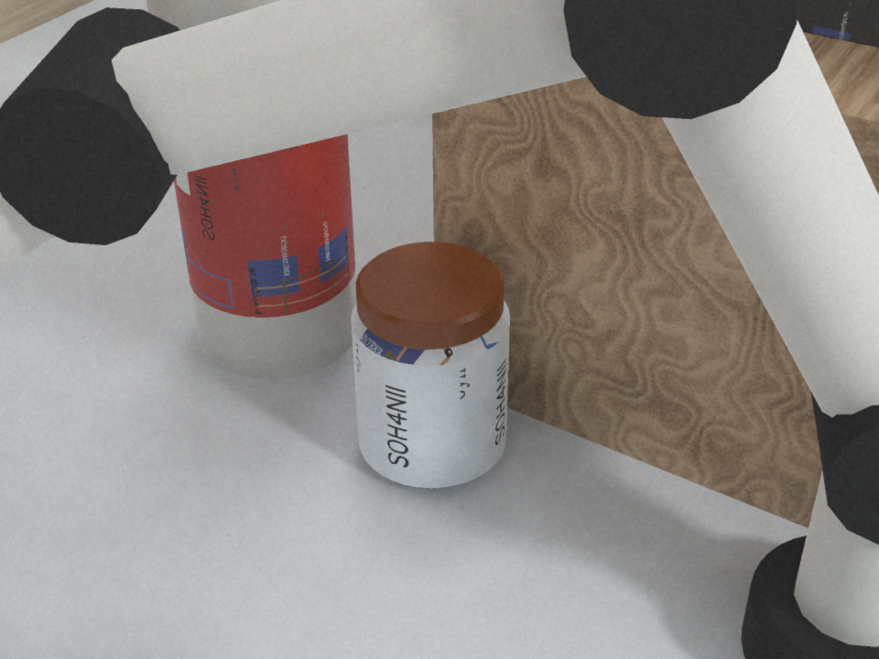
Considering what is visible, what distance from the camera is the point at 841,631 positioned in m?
0.477

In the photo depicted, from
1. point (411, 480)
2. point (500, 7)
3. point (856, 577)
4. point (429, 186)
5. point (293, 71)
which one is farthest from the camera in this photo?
point (429, 186)

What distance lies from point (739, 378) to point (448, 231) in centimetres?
15.2

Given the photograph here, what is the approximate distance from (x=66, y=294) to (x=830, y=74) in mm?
442

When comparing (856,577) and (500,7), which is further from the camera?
(856,577)

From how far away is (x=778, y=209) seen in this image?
0.371 meters

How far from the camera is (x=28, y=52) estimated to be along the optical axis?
0.986 m

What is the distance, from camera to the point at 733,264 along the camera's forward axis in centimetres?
52.2

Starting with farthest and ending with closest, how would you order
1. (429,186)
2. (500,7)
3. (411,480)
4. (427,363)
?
(429,186), (411,480), (427,363), (500,7)

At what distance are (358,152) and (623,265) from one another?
34.3 centimetres

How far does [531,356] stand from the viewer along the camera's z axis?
2.015 feet

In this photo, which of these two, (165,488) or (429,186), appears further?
(429,186)

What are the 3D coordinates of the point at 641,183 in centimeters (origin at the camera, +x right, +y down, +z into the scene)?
(8.4, -6.1, 52.6)

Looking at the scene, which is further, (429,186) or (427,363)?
(429,186)

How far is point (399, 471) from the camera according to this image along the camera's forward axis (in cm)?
58.6

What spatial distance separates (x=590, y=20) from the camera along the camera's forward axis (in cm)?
33.4

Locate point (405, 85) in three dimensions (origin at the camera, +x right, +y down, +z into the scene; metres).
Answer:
(-0.010, -0.073, 0.377)

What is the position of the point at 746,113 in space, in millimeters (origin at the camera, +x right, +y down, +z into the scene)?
(86, -61, 354)

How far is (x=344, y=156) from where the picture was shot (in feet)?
2.040

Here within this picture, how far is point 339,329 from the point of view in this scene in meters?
0.667

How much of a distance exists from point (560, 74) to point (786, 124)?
2.58 inches

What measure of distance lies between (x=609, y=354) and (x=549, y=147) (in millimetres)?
104

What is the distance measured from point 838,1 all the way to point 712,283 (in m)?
0.123
